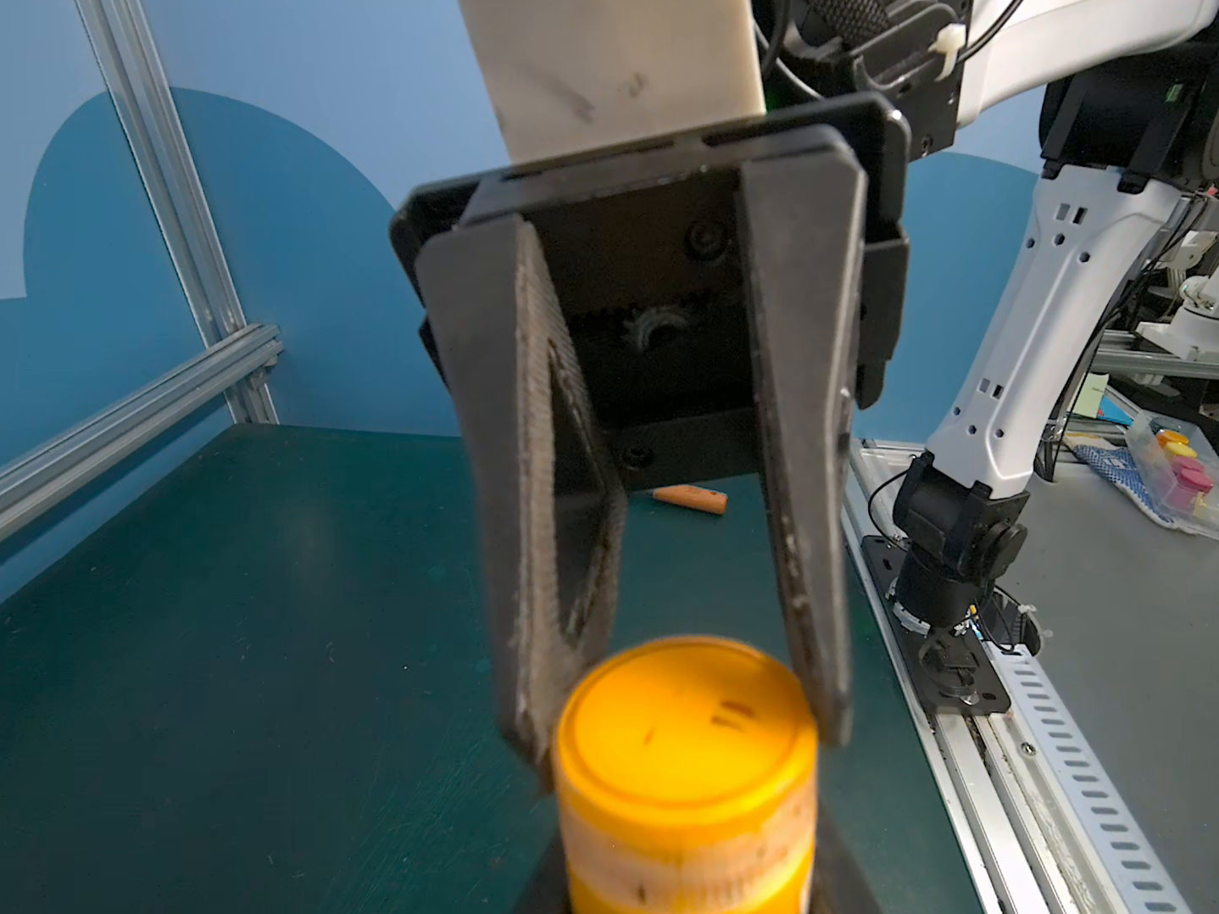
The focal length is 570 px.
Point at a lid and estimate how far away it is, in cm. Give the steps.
Position in the image: (689, 727)
Opposite edges: (674, 639), (695, 842)
Apparent span = √((695 − 674)² + (842 − 639)²) = 204 px
Actual span ≈ 2.5 cm
Depth = focal length × actual span ÷ apparent span = 570 × 2.5 ÷ 204 = 7.0 cm
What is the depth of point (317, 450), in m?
0.633
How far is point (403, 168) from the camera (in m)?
0.581
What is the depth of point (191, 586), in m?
0.465
